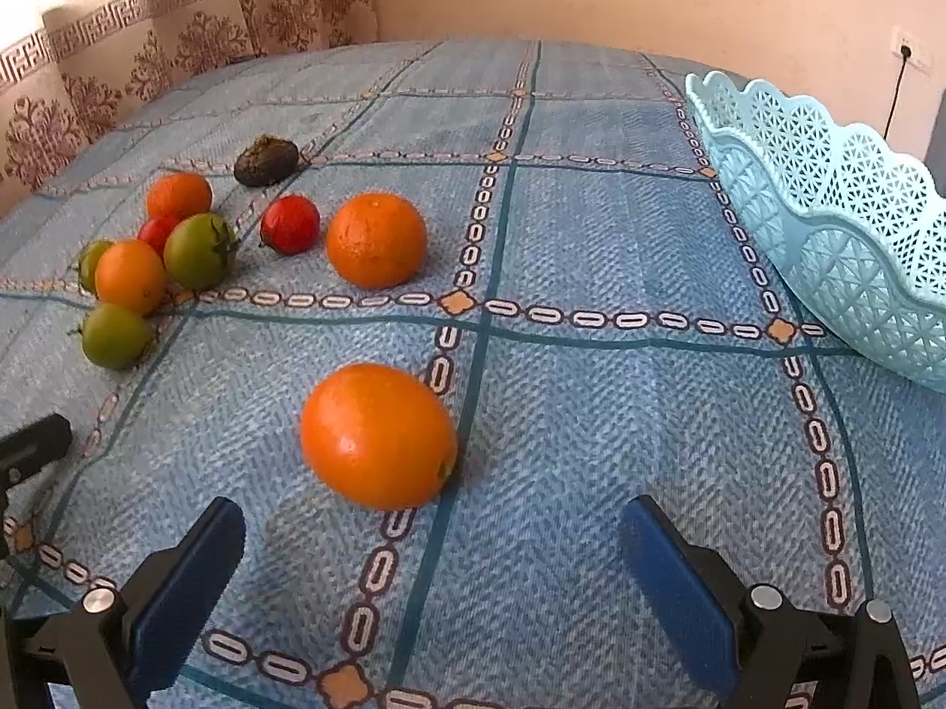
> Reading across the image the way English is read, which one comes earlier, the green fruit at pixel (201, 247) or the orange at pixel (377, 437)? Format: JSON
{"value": "the green fruit"}
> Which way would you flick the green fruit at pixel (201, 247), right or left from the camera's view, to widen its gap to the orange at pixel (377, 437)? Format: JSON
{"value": "left"}
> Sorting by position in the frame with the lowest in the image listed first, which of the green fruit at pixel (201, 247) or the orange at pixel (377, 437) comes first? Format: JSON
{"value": "the orange"}
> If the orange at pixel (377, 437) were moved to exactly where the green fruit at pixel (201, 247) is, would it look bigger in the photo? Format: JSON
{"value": "no"}
